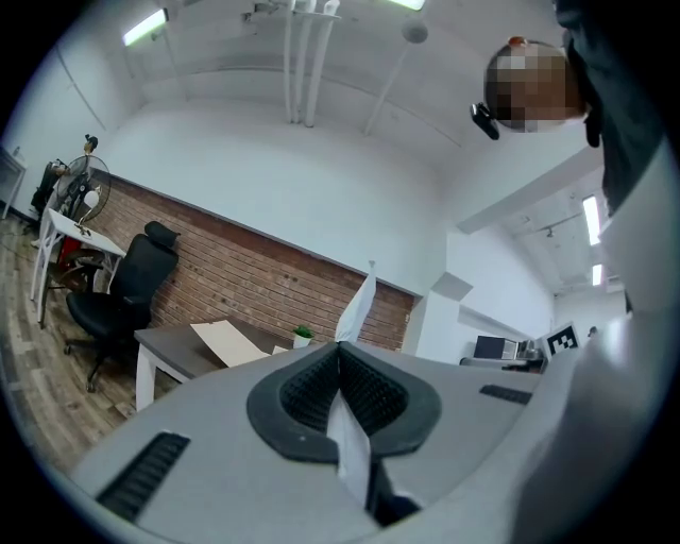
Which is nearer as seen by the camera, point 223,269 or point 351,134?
point 223,269

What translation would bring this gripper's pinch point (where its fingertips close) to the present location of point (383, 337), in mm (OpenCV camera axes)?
(377, 546, 1161)

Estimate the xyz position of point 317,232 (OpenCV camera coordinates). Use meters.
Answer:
(-0.157, -0.266, 1.189)

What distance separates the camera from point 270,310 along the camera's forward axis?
112.0 centimetres

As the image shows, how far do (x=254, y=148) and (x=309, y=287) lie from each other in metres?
1.430

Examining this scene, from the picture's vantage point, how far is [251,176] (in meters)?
1.162

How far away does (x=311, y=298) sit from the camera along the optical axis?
1212mm

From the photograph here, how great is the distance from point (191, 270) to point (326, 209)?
47.76 inches

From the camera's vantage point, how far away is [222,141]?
1.167m

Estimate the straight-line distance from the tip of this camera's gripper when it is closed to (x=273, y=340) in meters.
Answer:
1.036

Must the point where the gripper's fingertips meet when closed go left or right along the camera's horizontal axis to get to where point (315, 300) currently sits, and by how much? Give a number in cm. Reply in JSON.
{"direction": "left", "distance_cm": 18.4}

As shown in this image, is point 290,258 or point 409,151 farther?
point 409,151

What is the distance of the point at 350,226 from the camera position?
126.0 cm

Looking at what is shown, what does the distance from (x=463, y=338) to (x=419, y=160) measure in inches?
86.69

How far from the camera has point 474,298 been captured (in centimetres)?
142.8

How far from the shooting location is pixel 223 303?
104.6cm

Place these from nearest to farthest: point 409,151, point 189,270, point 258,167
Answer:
point 189,270, point 258,167, point 409,151

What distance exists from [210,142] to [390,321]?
2.512 m

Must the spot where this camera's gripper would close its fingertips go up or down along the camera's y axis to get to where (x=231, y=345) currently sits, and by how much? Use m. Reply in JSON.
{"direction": "down", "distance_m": 0.248}

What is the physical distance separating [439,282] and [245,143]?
2207 millimetres

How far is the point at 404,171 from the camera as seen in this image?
1570mm

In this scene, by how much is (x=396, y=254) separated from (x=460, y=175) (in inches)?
46.92

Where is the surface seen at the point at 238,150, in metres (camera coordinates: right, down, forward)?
(-0.954, -1.126, 1.187)

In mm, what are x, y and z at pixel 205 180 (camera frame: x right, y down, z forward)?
(-1161, -767, 1063)

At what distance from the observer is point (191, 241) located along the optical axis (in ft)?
3.503

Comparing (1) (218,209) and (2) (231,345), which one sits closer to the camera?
(2) (231,345)

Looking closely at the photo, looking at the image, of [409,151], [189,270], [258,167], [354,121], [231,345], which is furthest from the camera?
[409,151]
